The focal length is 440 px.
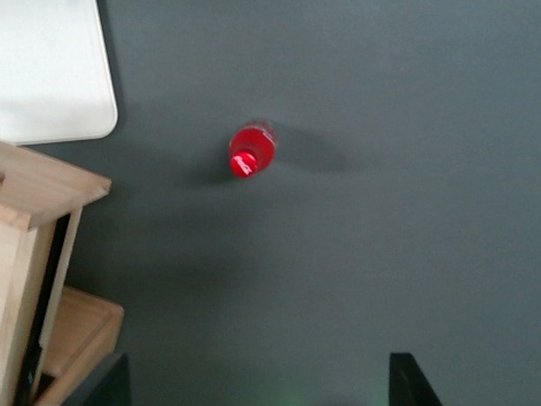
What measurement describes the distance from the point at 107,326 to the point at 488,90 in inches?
25.18

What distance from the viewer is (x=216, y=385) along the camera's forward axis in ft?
2.41

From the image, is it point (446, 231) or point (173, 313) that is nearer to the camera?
point (446, 231)

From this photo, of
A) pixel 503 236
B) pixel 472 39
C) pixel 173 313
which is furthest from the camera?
pixel 173 313

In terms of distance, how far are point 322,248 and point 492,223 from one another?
0.25m

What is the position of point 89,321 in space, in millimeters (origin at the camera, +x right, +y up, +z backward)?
(-266, -175, -653)

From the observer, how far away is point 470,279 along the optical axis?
0.67 meters

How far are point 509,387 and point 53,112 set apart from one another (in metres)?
0.83

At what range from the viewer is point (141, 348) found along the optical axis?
28.32 inches

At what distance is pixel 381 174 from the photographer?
627 mm

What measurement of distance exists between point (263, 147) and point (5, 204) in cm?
27.3

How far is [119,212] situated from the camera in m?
0.66

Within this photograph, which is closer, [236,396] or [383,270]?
[383,270]

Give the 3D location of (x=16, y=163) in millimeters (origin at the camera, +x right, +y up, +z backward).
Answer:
(-244, 38, -428)

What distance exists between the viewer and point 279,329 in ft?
2.30

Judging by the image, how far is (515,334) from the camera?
0.69 meters

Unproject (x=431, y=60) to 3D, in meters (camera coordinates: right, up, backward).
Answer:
(0.214, 0.190, -0.582)

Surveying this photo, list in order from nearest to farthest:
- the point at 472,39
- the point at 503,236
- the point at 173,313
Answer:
the point at 472,39, the point at 503,236, the point at 173,313

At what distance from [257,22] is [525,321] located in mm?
606

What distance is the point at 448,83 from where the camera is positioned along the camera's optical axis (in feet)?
1.93

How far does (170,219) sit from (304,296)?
0.772 feet

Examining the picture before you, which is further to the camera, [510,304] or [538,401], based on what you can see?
[538,401]

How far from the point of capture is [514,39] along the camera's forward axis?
0.57m
